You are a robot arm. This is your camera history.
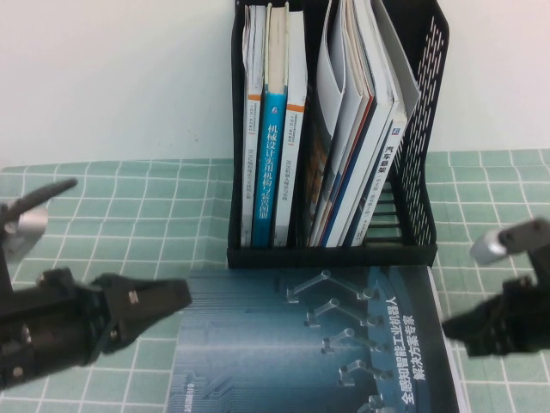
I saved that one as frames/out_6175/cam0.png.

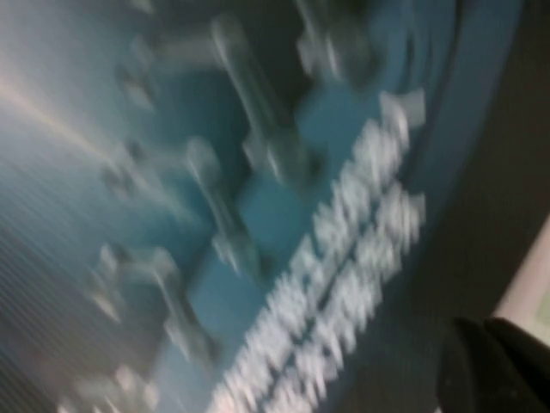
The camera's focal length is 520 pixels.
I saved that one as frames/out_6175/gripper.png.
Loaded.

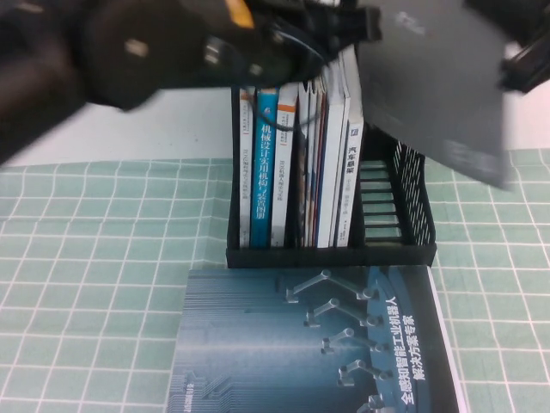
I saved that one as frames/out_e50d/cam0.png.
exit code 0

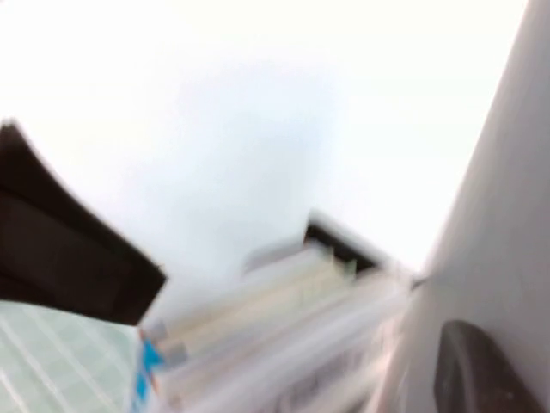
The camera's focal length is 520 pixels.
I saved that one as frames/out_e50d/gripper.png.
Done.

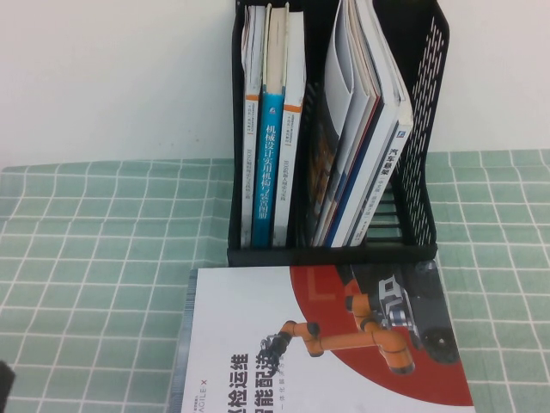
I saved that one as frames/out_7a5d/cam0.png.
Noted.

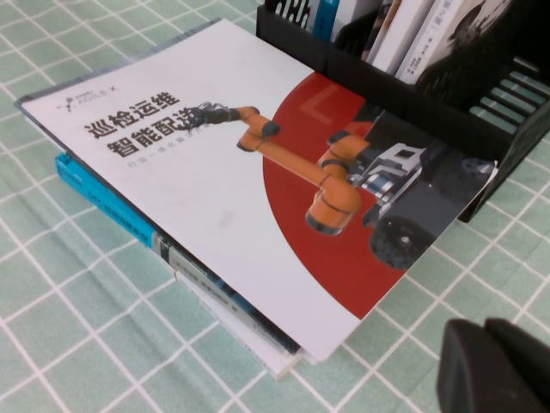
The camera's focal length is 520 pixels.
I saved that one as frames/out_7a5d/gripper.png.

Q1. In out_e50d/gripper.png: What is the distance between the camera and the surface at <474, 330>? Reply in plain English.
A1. The z-distance from the camera to the surface at <474, 330> is 10.6 centimeters.

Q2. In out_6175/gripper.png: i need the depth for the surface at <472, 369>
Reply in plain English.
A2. The surface at <472, 369> sits 9.0 centimeters from the camera.

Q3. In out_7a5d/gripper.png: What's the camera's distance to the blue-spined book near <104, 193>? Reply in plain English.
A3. The camera's distance to the blue-spined book near <104, 193> comes out to 38.2 centimeters.

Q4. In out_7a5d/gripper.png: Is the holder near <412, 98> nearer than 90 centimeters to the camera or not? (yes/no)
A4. Yes.

